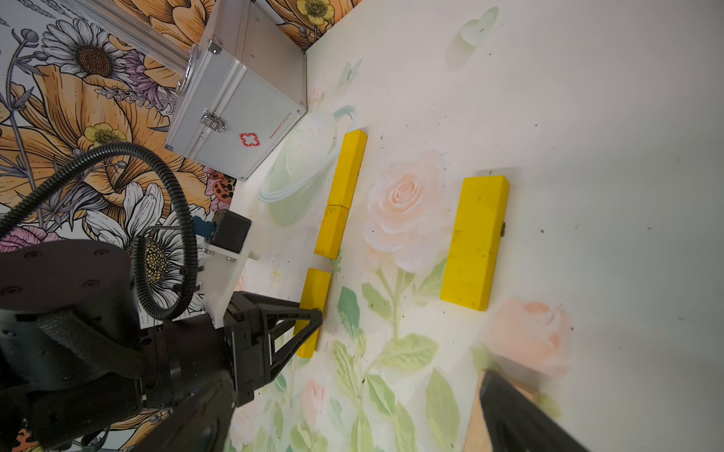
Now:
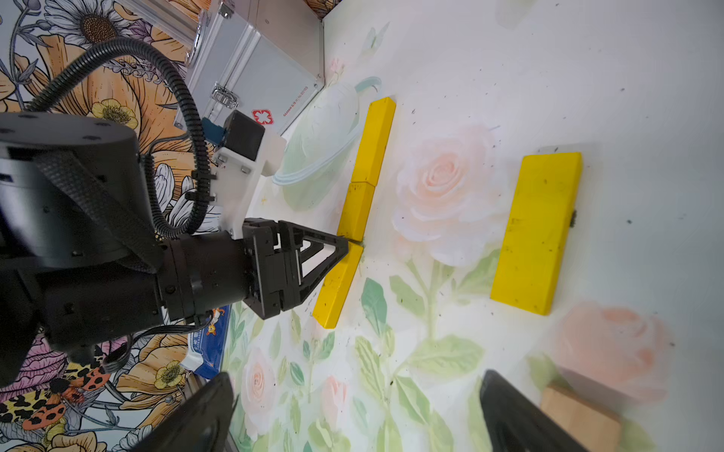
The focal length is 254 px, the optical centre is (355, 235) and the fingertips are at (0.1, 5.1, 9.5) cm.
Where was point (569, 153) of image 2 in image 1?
[496, 176]
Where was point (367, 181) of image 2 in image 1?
[341, 204]
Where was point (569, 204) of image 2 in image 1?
[498, 217]
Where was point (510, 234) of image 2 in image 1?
[454, 243]
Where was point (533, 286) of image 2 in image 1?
[471, 286]
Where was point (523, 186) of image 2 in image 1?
[463, 203]
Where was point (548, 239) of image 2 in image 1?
[482, 246]
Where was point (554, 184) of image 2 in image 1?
[486, 201]
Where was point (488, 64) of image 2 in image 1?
[440, 100]
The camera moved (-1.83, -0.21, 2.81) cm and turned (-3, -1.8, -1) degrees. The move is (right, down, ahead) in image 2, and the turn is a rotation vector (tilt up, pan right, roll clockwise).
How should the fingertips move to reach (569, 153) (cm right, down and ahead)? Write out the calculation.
Same point in image 1: (496, 176)
Lens distortion: small
Without the rotation = (496, 176) rotated by (3, 1.8, 1) degrees = (510, 163)
Shift in x = 510 - 569 = -59 px
Pixels from centre = 510 - 355 = 155 px
Depth = (focal length * move right - pixels from centre * move ahead) / shift = (254 * (-1.83) - 155 * 2.81) / (-59) = (-464.82 - 435.55) / (-59) = -900.37 / (-59) = 15.3 cm
Right of the camera ~ 13.0 cm
Down from the camera ~ -4.6 cm
Offset = (right, down, depth) - fingertips = (13.0, -4.6, 15.3) - (0.1, 5.1, 9.5) = (12.9, -9.7, 5.8) cm
Between the fingers? no
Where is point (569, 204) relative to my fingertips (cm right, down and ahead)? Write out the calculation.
Same point in image 1: (498, 217)
Lens distortion: small
Without the rotation = (498, 217) rotated by (3, 1.8, 1) degrees = (510, 206)
Shift in x = 510 - 569 = -59 px
Pixels from centre = 510 - 355 = 155 px
Depth = (focal length * move right - pixels from centre * move ahead) / shift = (254 * (-1.83) - 155 * 2.81) / (-59) = (-464.82 - 435.55) / (-59) = -900.37 / (-59) = 15.3 cm
Right of the camera = (x - centre x) * depth / focal length = (569 - 355) * 15.3 / 254 = 12.9 cm
Down from the camera = (y - centre y) * depth / focal length = (204 - 235) * 15.3 / 254 = -1.9 cm
Offset = (right, down, depth) - fingertips = (12.9, -1.9, 15.3) - (0.1, 5.1, 9.5) = (12.8, -7.0, 5.8) cm
Between the fingers? no
